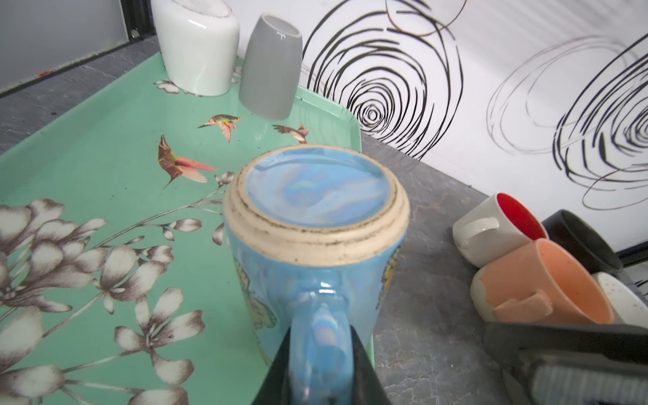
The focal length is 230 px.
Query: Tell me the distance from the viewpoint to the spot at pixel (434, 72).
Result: Depth: 400 millimetres.
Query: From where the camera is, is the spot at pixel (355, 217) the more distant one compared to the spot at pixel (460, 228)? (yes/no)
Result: no
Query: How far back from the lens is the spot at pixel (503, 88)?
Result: It's 399 millimetres away.
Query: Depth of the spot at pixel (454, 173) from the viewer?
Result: It's about 517 millimetres away.
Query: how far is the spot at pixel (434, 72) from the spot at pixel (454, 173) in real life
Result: approx 216 millimetres
